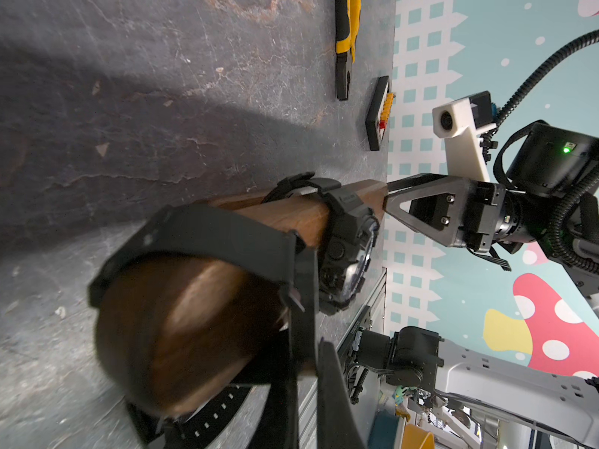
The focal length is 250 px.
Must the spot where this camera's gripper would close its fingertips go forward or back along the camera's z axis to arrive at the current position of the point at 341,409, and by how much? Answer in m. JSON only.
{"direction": "back", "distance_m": 0.031}

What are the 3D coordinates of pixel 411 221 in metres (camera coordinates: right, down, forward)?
(0.116, -0.004, 0.257)

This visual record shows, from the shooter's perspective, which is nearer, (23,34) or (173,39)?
(23,34)

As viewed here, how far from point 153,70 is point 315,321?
140 millimetres

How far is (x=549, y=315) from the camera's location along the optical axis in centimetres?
57.6

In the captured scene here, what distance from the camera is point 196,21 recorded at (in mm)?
148

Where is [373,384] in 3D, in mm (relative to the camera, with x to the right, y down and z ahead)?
(208, 417, 706)

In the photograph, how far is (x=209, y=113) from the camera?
0.162 meters

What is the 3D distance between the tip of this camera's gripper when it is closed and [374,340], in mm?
426

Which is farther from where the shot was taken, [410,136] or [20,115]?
[410,136]

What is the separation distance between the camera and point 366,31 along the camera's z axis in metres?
0.421

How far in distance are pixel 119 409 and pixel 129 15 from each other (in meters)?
0.182

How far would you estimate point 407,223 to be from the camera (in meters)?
0.258

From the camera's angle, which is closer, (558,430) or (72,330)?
(72,330)

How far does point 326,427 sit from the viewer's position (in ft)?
0.198

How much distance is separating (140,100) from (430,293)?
0.770 m

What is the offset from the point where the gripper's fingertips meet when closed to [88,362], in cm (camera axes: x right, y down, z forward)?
(-9.9, 1.1, 2.2)

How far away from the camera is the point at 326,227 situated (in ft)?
0.405

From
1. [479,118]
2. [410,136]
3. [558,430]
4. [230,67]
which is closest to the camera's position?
[230,67]

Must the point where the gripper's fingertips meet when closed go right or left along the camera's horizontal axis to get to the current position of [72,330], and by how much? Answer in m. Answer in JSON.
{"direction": "left", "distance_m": 0.101}

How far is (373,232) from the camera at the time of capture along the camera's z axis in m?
0.126

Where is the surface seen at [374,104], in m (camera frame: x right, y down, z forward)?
(0.146, -0.217, 0.474)

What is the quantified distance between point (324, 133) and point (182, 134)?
0.202 m

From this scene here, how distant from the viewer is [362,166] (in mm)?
471

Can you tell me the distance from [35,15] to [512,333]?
881 millimetres

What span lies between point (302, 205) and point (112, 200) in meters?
0.089

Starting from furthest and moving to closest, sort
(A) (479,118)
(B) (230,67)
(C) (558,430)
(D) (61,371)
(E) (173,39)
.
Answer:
(C) (558,430), (A) (479,118), (B) (230,67), (E) (173,39), (D) (61,371)
